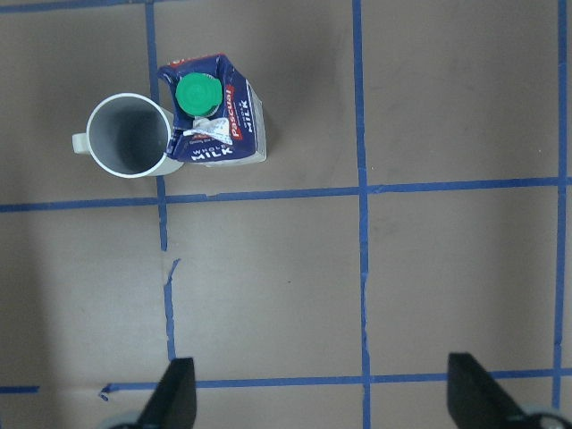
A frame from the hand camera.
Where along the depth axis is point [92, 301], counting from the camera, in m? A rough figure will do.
0.52 m

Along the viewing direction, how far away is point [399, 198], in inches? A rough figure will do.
19 in

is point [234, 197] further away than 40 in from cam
no

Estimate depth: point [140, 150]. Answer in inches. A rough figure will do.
20 in

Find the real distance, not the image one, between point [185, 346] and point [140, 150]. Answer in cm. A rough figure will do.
25 cm

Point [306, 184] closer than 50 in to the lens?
yes

